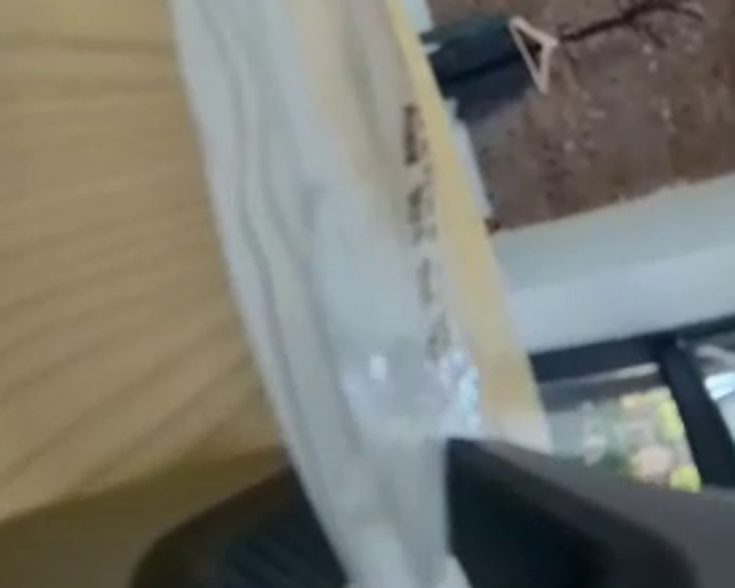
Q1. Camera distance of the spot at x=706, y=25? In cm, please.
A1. I'd estimate 145.8 centimeters.

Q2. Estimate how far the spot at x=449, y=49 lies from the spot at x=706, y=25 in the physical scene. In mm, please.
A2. About 1487 millimeters, straight-line.

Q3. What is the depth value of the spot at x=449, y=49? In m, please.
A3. I'd say 1.850 meters.

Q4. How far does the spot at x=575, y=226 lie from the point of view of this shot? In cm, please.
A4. The depth is 189.5 centimeters.

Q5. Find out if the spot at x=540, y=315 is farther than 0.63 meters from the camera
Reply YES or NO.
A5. YES

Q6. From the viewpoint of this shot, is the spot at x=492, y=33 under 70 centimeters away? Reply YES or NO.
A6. NO

